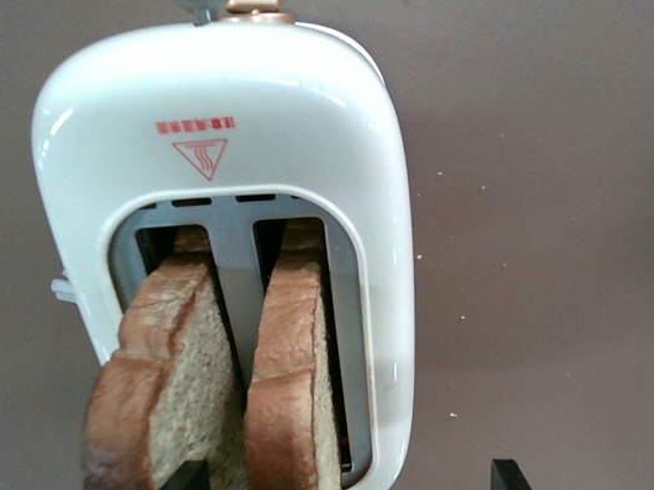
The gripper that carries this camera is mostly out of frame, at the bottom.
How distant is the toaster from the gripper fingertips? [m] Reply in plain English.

The toaster lies roughly 0.120 meters from the fingertips.

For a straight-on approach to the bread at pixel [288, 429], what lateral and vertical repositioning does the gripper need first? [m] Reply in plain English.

Relative to where the gripper currently aims, the bread at pixel [288, 429] lies 0.015 meters to the left and 0.027 meters up.

